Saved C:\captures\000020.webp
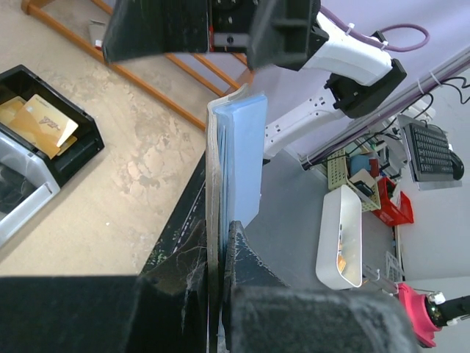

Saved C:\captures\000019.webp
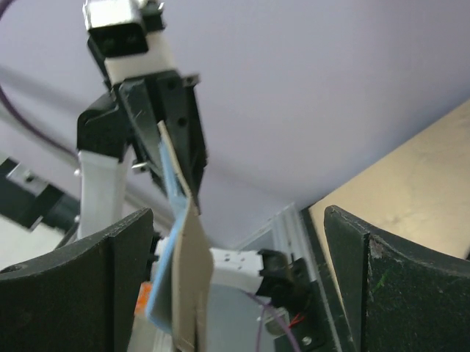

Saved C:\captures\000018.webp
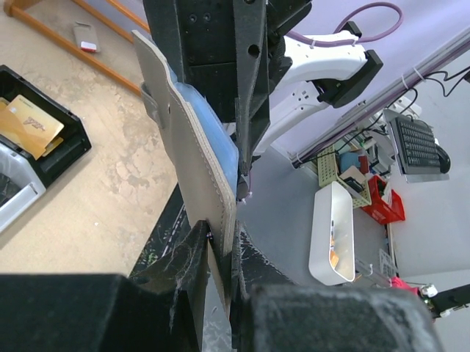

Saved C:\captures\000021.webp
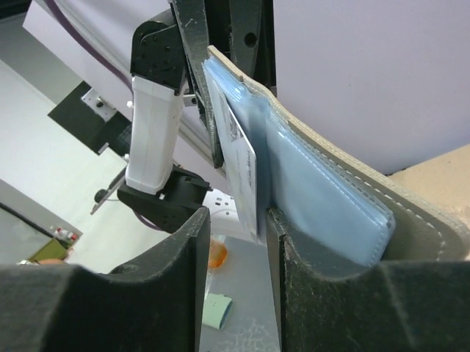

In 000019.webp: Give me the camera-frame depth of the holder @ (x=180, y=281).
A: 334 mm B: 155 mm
B: 155 mm
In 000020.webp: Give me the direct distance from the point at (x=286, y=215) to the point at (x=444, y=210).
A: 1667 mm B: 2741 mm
B: 2741 mm
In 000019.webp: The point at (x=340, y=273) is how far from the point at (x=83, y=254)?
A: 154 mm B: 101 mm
B: 101 mm
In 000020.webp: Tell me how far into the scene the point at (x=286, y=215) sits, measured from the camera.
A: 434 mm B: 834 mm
B: 834 mm
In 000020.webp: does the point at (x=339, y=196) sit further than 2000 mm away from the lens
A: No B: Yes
A: No
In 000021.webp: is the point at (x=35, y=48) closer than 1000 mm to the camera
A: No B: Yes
A: No
